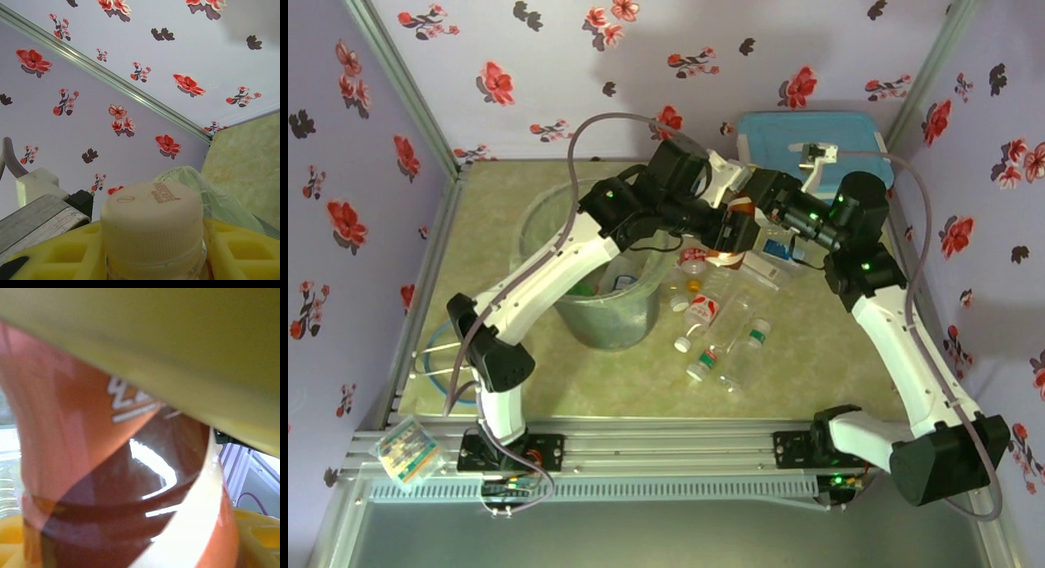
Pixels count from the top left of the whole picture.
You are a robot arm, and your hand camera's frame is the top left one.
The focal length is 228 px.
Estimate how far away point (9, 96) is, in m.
0.743
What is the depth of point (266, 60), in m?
0.543
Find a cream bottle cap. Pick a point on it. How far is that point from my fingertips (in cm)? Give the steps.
Where the fingertips would meet: pixel (158, 229), depth ≈ 9.3 cm
Cream bottle cap: pixel (153, 218), depth ≈ 6.5 cm
Forward = object depth - fingertip depth = 6.5 - 9.3 = -2.8 cm
Right of the fingertips ≈ -0.2 cm
Down from the fingertips ≈ -1.4 cm
Distance = √(forward² + right² + down²) = √((-2.8)² + (-0.2)² + (-1.4)²) = 3.1 cm
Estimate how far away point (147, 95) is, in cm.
90.1
